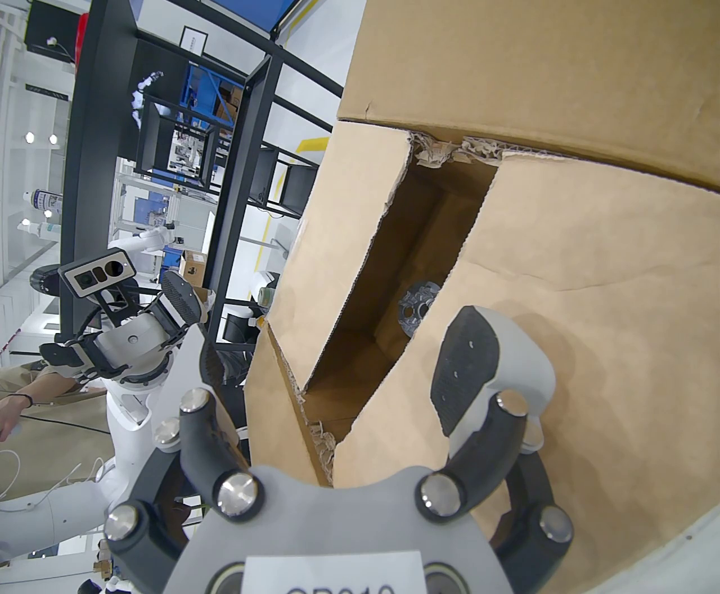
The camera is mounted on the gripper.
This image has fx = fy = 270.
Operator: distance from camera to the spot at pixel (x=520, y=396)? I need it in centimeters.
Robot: 6.7 centimeters.
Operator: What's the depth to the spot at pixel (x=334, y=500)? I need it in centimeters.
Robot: 6.1 centimeters.
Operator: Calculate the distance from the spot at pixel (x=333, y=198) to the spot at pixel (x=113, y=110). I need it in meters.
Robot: 0.741 meters.
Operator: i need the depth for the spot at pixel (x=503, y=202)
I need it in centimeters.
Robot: 12.3 centimeters.
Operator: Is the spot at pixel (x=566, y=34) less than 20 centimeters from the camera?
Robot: Yes.
